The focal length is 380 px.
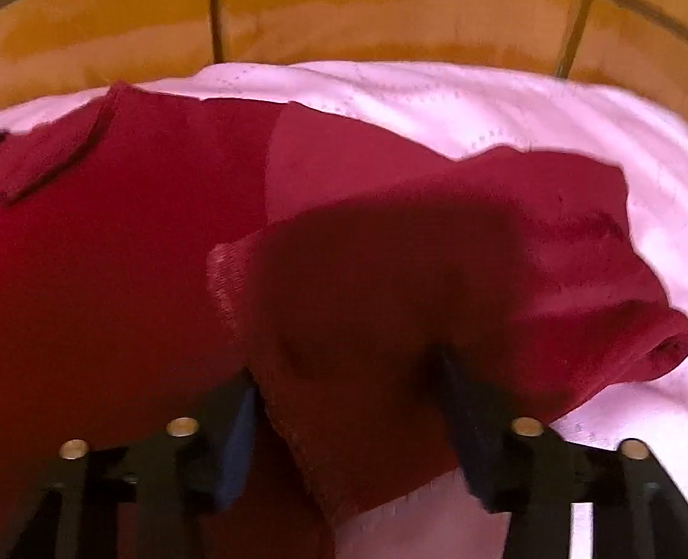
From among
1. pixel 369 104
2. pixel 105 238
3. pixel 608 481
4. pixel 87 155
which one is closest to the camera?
pixel 608 481

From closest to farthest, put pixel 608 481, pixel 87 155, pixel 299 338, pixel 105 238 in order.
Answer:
pixel 608 481 < pixel 299 338 < pixel 105 238 < pixel 87 155

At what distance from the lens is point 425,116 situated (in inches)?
8.79

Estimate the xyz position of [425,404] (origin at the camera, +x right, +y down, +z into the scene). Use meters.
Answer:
(0.026, 0.040, 0.117)

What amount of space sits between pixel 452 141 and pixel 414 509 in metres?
0.201

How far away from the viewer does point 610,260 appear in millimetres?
138

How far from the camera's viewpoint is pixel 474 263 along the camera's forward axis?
0.444 feet

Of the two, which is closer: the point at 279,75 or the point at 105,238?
the point at 105,238

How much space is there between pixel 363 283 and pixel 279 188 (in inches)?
2.61

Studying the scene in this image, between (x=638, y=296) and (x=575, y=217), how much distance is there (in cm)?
4.6

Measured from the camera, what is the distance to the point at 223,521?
9.8cm

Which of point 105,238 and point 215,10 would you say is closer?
point 105,238

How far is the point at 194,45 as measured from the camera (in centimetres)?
29.6

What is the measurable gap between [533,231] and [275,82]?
0.647ft

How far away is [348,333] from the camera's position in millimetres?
120

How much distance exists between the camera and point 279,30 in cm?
29.7

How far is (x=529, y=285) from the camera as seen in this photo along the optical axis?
0.446 feet

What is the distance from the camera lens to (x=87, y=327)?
12.7 cm

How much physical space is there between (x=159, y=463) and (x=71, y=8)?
0.405m

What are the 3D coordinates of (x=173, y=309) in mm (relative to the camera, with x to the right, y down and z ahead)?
(-64, 12, 134)

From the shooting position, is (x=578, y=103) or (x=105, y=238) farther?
(x=578, y=103)

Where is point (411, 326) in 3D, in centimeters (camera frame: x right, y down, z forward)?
(2.2, 1.5, 12.4)

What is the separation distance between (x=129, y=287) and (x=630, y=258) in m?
0.215
